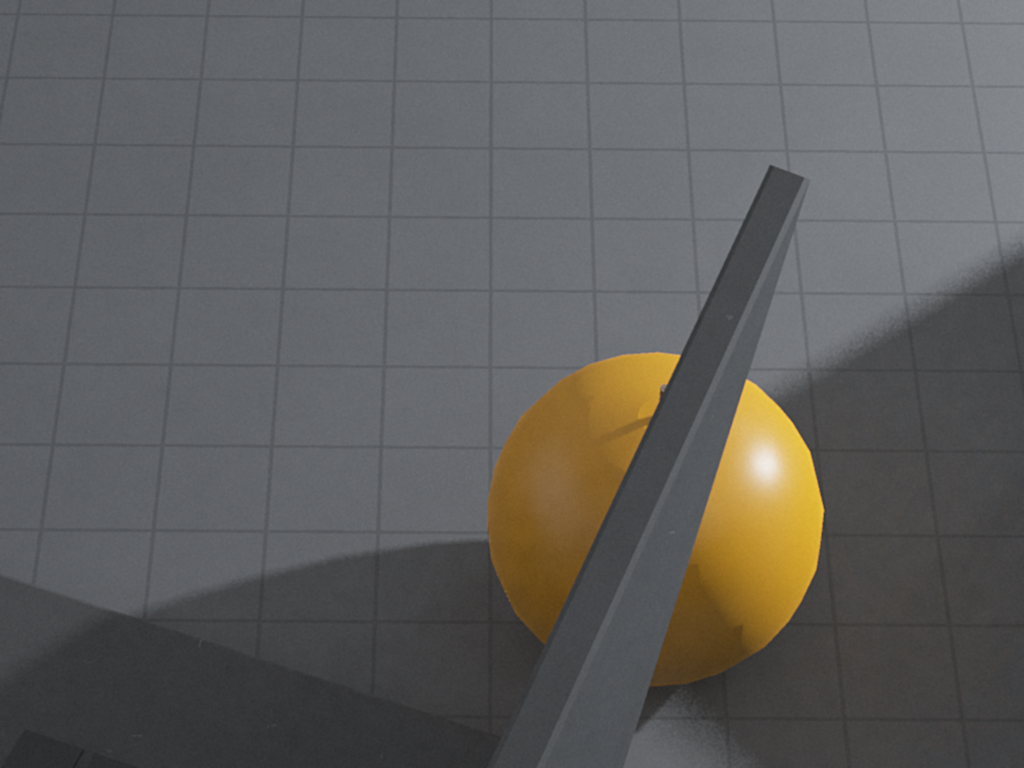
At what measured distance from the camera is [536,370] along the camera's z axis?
2.584ft

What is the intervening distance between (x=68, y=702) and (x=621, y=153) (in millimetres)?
256

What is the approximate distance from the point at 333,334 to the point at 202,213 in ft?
0.207

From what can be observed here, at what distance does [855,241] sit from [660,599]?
0.922ft

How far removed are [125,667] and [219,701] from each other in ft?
0.086

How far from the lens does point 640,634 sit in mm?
545

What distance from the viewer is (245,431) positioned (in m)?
0.771

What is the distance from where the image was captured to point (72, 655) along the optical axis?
70.4cm

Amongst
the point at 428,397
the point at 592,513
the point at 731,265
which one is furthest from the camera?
the point at 428,397

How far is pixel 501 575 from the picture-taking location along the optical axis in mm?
693

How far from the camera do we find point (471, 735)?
2.263ft

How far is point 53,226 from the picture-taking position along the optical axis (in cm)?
82.3

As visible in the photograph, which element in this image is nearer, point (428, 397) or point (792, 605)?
point (792, 605)

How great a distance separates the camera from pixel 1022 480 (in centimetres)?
76.3

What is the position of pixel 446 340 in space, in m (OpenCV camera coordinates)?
(-0.019, -0.012, 0.795)

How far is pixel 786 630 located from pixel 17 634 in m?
0.197

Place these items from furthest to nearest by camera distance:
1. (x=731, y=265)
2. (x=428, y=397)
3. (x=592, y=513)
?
(x=428, y=397), (x=592, y=513), (x=731, y=265)

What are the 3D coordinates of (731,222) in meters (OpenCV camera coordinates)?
(0.065, -0.048, 0.828)

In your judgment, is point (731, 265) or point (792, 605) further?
point (792, 605)

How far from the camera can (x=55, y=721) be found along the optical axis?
0.691 metres

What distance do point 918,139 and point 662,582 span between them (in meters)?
0.337

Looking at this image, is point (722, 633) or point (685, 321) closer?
point (722, 633)

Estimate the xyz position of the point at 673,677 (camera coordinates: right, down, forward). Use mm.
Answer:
(39, 72, 686)
